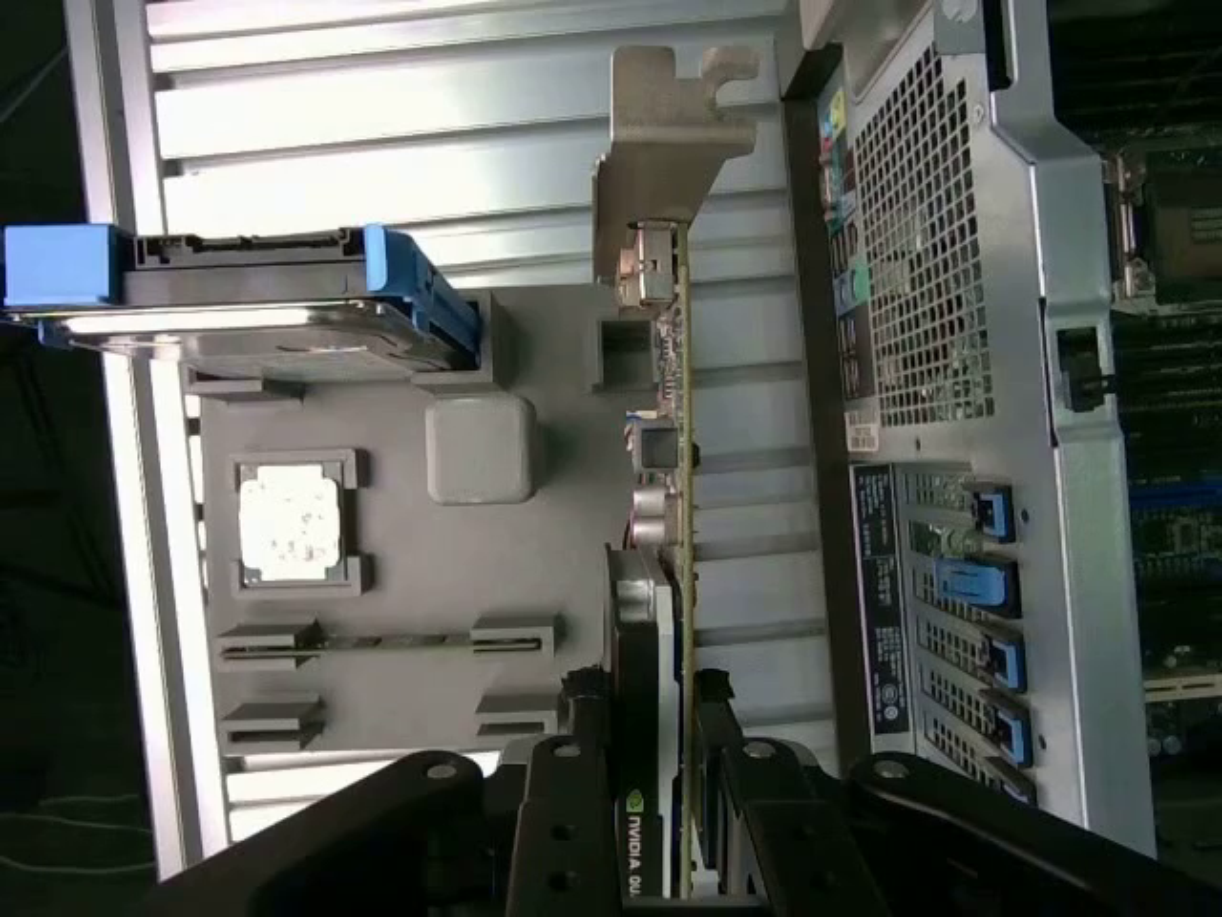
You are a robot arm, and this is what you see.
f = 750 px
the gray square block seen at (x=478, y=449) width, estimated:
2.8cm
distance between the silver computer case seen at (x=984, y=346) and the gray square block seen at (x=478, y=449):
14.1cm
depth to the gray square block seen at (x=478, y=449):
20.1cm
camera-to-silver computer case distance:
20.6cm
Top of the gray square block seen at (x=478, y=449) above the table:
14.5cm
